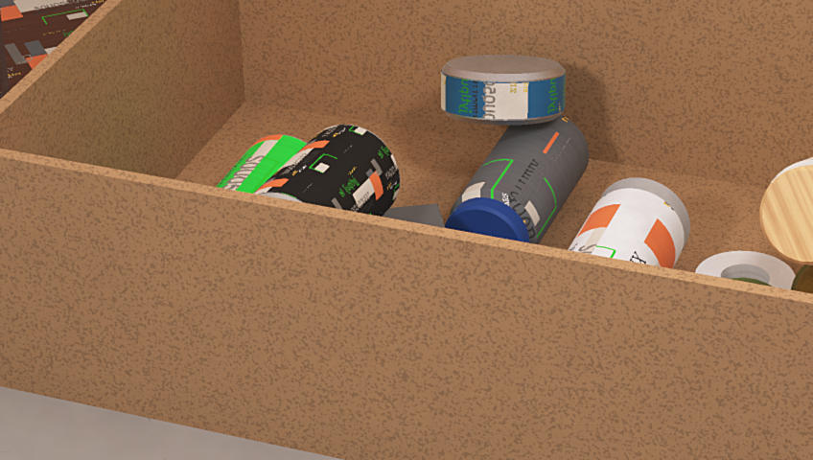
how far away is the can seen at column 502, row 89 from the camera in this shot Its depth is about 5.5 ft.
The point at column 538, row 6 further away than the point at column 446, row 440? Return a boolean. True
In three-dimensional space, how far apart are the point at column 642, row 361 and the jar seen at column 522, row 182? Around 1.0 ft, point to point.
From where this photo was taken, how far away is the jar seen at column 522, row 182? 5.5 ft.
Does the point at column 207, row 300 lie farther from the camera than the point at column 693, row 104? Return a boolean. False
